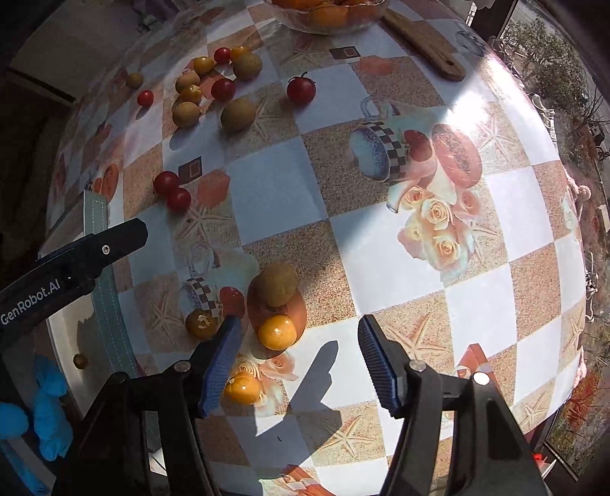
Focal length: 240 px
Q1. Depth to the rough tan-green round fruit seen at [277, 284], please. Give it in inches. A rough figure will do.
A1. 5 in.

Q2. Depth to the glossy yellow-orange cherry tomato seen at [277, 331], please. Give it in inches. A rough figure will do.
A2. 5 in.

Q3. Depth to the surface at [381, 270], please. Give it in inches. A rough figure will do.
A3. 6 in.

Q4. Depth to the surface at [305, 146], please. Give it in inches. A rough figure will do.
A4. 6 in.

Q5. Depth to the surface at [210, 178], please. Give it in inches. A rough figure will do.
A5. 7 in.

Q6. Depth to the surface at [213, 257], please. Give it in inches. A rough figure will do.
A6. 6 in.

